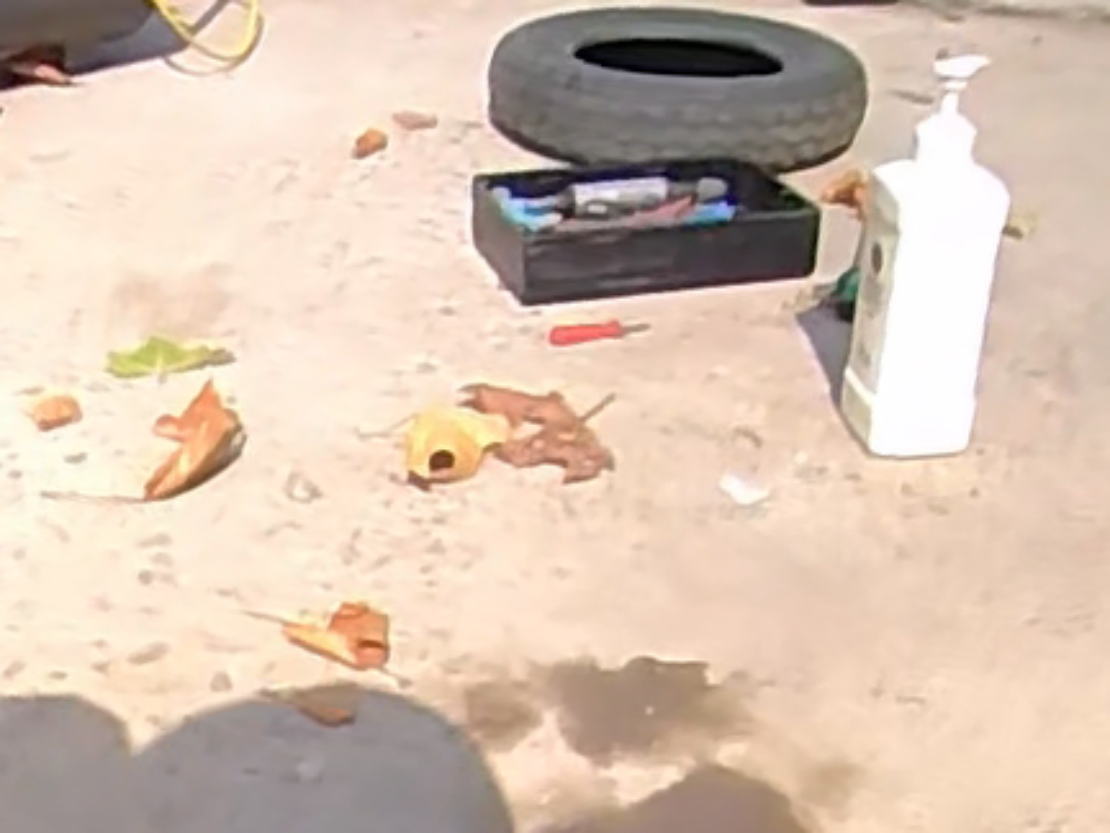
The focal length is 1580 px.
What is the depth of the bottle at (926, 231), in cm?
110.5
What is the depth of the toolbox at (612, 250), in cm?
147.0
